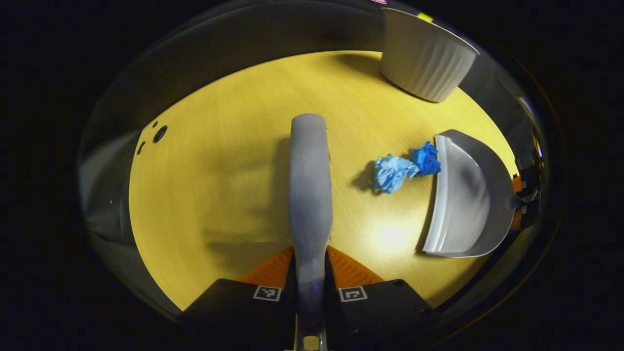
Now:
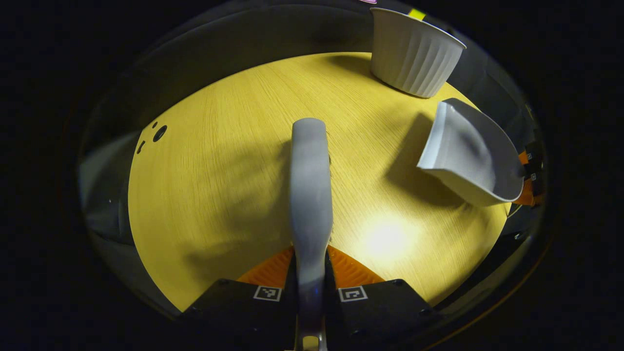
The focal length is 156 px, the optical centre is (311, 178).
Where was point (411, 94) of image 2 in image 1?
[422, 98]
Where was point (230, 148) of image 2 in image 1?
[232, 150]
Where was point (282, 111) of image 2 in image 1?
[287, 112]
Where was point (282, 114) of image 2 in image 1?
[287, 115]
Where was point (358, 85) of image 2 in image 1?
[367, 86]
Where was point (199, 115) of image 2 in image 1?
[200, 114]
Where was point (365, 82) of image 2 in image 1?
[374, 83]
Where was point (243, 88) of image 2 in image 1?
[247, 87]
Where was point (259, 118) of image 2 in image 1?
[263, 119]
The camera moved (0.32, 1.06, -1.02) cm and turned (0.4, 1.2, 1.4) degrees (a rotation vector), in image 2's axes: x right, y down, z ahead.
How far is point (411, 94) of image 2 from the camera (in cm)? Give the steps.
Match in image 1: (422, 98)
Lens distortion: too large to triangulate
Depth by eye ≈ 26.0 cm
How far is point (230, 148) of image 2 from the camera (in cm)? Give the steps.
Match in image 1: (232, 150)
Lens distortion: too large to triangulate
Depth by eye ≈ 20.8 cm
